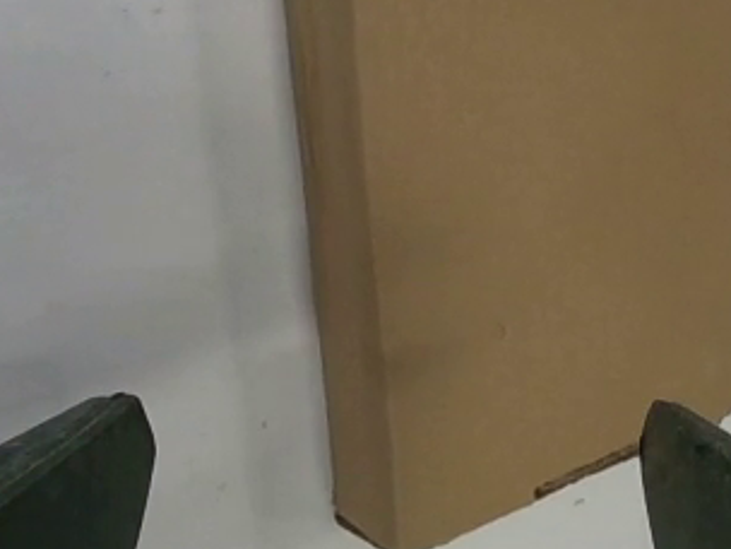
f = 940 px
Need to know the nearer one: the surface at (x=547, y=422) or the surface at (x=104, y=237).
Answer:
the surface at (x=104, y=237)
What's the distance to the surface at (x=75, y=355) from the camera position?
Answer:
about 19.5 cm
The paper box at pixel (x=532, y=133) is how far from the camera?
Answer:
about 21.2 cm
